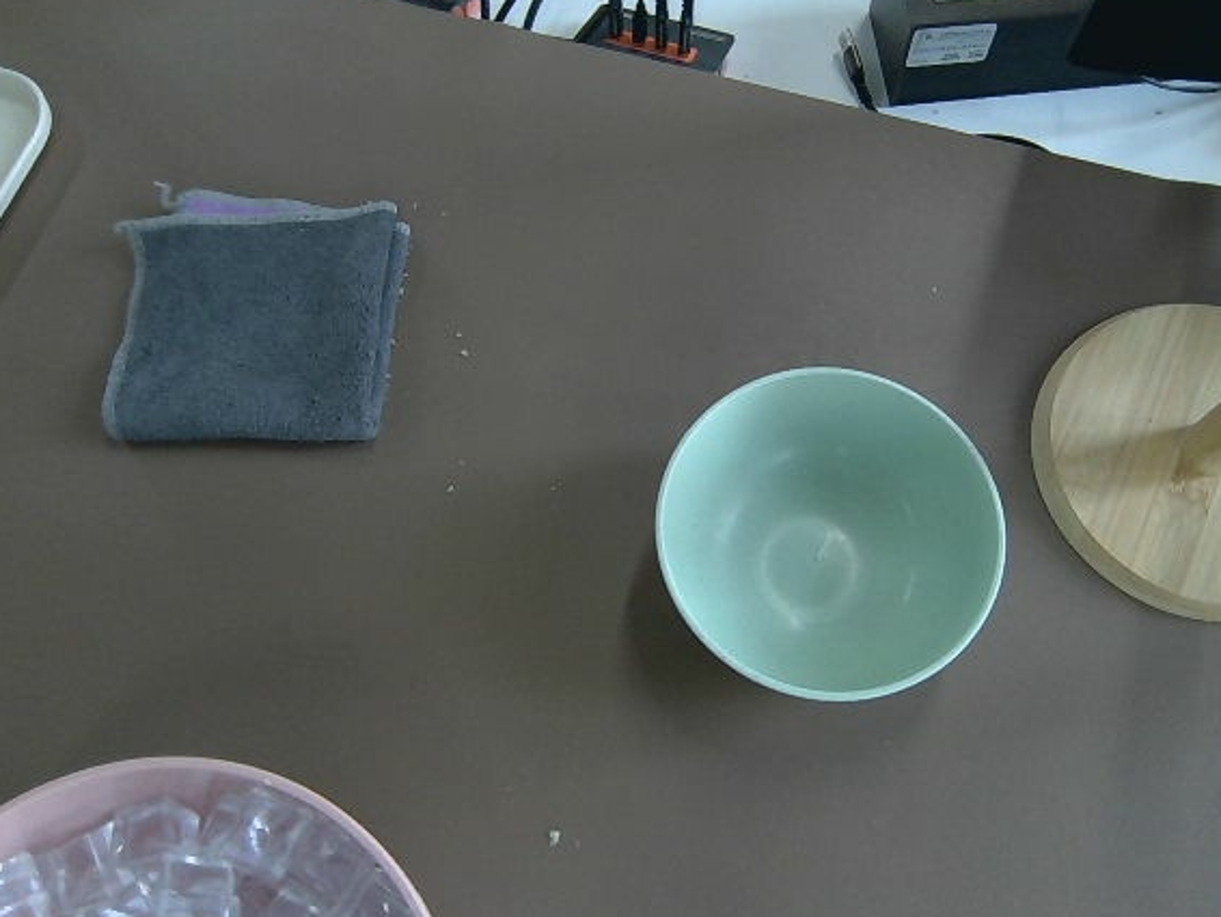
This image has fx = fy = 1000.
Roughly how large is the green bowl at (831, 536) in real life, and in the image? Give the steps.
Physical span ≈ 13.3 cm
Edges: (656, 534), (1004, 534)
Span in pixels = 1004 − 656 = 348 px
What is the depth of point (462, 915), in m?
0.39
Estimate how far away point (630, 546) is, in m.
0.44
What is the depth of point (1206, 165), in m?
0.62
